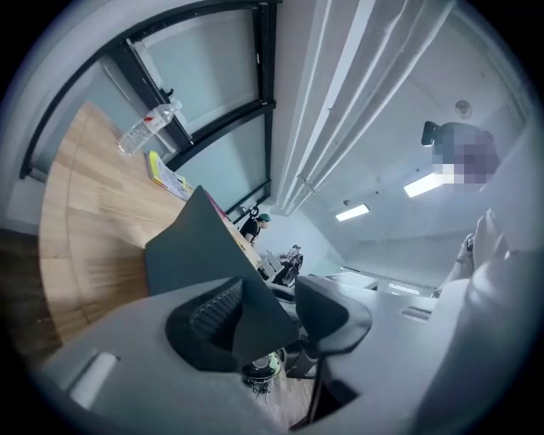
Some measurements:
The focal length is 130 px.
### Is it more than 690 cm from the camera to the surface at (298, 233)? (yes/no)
no

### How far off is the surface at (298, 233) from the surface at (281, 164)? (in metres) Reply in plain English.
The distance from the surface at (281, 164) to the surface at (298, 233) is 3.012 m.

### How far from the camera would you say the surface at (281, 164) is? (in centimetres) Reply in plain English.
The surface at (281, 164) has a depth from the camera of 187.1 cm.

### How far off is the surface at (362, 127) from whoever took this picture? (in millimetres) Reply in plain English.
The surface at (362, 127) sits 763 mm from the camera.

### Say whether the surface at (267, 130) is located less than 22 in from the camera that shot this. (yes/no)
no

